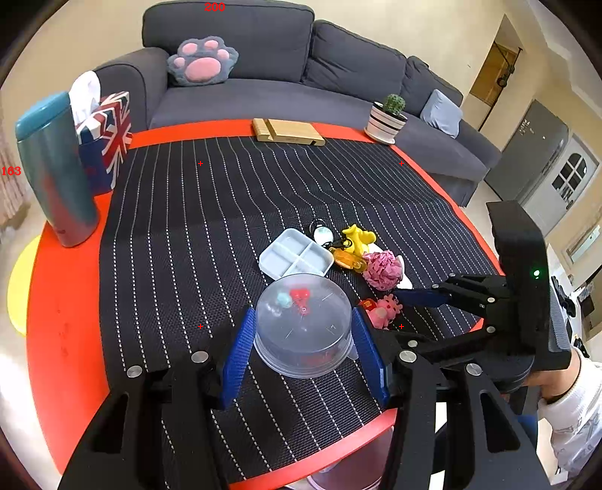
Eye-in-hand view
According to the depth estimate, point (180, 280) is 180 mm from the camera.
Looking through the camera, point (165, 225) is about 204 mm away.
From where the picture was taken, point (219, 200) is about 249 mm away.
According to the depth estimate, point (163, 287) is 172 mm from the camera.
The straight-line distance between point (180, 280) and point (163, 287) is 16 mm.
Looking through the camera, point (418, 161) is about 930 mm away.
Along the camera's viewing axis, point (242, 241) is 221 mm out.
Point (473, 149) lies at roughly 1279 mm from the camera.
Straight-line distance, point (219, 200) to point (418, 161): 1007 mm.
